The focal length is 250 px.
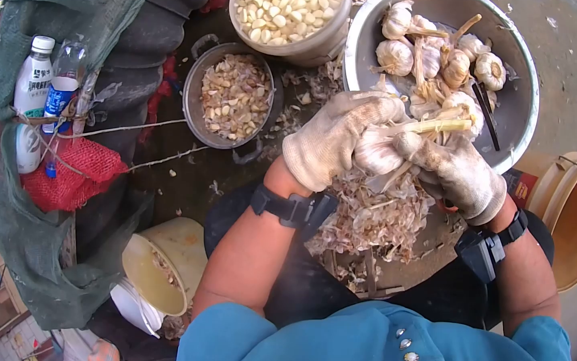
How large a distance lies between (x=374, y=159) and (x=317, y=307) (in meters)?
0.27

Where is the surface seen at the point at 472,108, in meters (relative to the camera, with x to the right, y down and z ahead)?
(0.259, -0.103, 0.268)

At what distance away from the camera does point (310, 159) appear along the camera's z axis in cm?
22.5

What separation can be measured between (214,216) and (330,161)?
185 mm

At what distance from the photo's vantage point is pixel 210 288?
25.9 centimetres

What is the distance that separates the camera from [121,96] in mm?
406

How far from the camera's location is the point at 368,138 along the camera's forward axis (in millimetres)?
210

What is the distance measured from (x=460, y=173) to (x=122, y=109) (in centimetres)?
60.0

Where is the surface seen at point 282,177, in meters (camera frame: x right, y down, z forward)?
(-0.006, -0.003, 0.241)

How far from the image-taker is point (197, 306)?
0.27 m

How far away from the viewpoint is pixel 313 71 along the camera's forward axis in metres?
0.66

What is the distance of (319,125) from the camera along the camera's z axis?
219 mm

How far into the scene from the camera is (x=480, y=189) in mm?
178

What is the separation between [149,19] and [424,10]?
50.1 centimetres

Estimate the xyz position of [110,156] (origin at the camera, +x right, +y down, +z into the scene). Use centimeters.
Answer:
(-28.5, -3.7, 31.8)

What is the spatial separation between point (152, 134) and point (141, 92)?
42.2 cm

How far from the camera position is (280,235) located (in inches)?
10.29

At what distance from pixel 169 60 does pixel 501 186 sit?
0.94m
